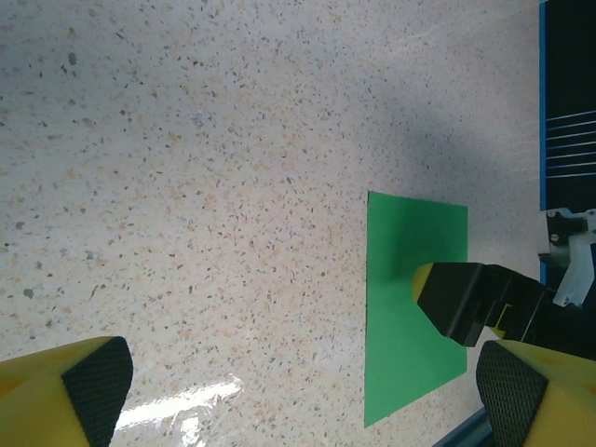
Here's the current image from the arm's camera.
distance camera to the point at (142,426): 182 millimeters
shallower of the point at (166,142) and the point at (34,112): the point at (34,112)
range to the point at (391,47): 332 millimeters
